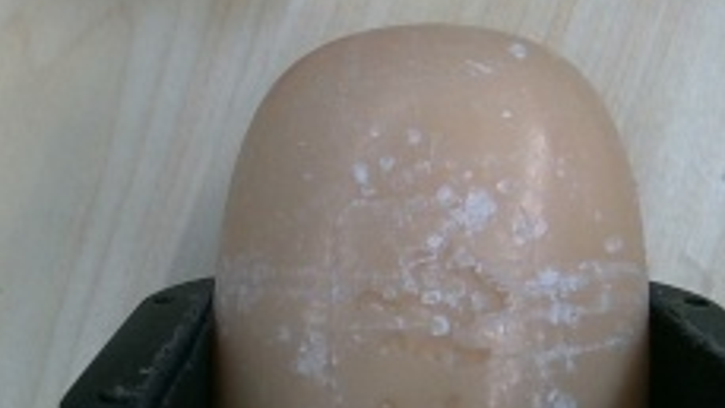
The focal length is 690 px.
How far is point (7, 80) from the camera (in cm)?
14.4
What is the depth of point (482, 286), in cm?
7.3
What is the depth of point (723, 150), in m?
0.136
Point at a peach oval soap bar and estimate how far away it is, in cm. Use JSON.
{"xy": [432, 289], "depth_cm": 7.3}
